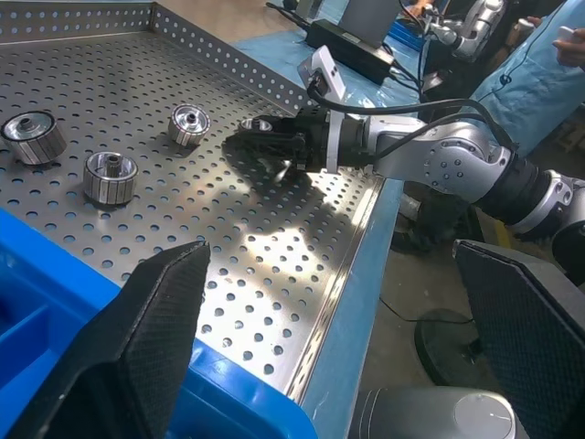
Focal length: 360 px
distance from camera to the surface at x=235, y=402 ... 14 cm
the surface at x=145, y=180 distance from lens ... 29 cm
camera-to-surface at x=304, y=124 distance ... 35 cm
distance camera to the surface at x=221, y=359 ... 14 cm
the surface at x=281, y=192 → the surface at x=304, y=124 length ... 7 cm
